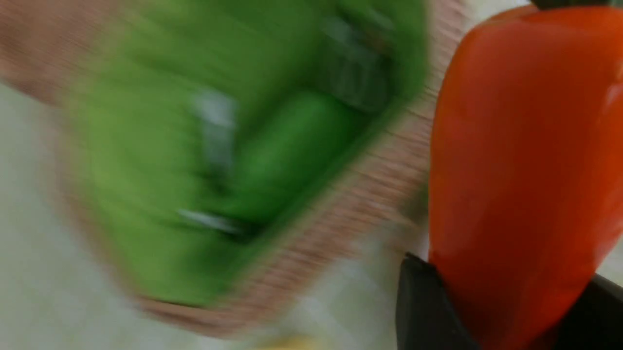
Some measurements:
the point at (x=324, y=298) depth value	0.34 meters.
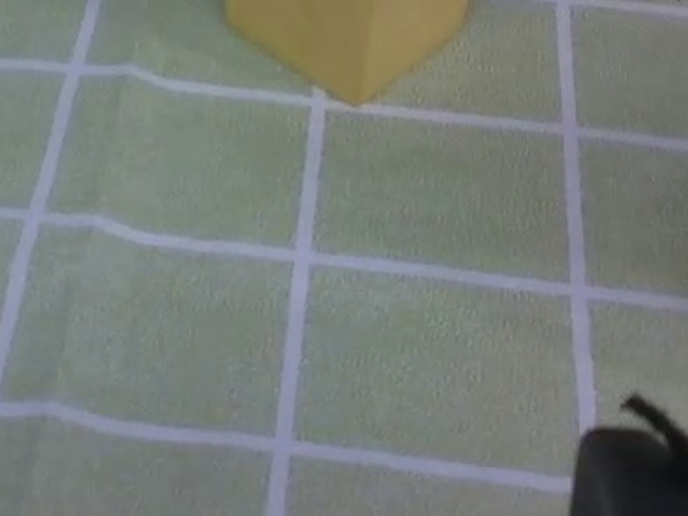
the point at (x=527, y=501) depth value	0.25 meters.
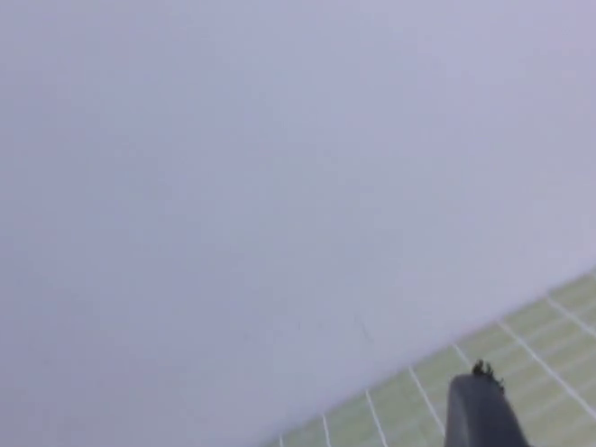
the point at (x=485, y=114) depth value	0.66 meters.
